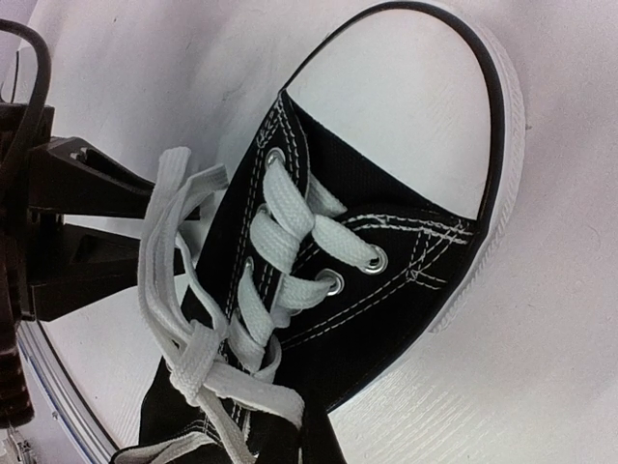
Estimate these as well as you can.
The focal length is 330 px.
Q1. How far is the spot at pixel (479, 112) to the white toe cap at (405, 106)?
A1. 2.0 centimetres

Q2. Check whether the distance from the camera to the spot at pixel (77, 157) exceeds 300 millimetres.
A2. no

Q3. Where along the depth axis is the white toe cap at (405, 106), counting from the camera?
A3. 7.8 centimetres

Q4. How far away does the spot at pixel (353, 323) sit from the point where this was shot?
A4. 10.0 centimetres

